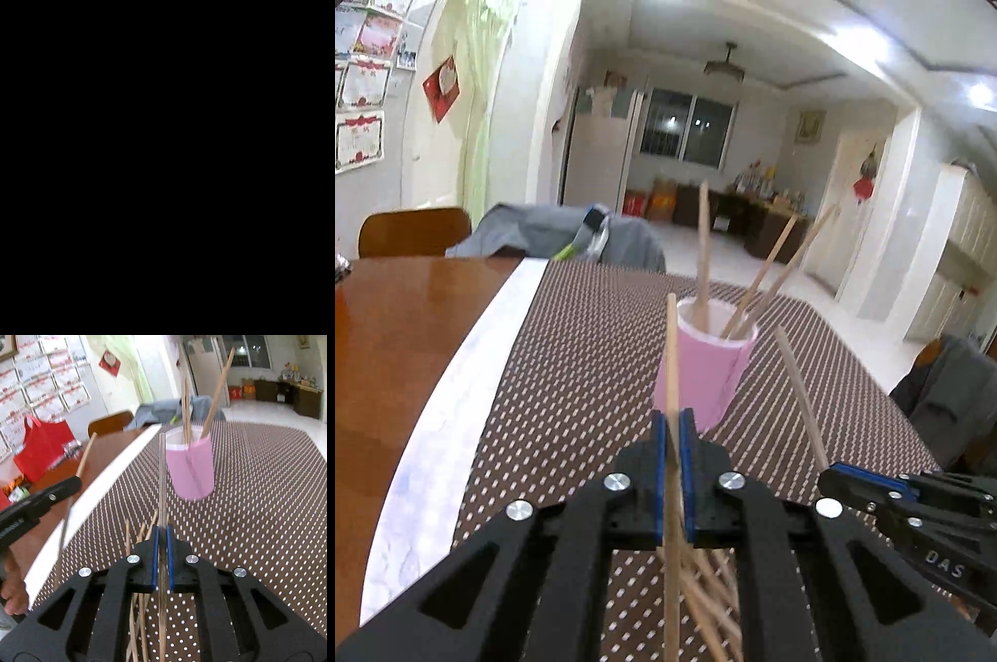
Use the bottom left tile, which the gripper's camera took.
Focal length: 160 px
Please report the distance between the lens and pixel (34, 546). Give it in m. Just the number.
0.289
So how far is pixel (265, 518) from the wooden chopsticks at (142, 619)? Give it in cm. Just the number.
23.1
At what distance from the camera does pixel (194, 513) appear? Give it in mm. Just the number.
259
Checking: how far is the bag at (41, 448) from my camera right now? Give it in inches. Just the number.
25.2
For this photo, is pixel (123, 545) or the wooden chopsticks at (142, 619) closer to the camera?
wooden chopsticks at (142, 619)
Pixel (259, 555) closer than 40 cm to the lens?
yes
